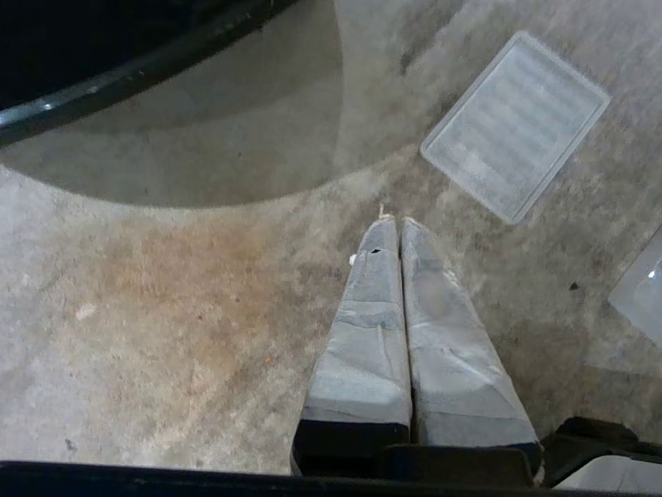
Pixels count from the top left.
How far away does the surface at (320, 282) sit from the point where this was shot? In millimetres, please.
635 millimetres

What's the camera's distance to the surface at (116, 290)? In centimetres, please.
62.9 centimetres

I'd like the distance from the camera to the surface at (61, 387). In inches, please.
23.8 inches

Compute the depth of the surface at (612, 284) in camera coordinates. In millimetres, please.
655 millimetres

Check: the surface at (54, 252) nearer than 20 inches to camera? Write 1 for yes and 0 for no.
0

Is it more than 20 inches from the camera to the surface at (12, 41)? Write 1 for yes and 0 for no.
0

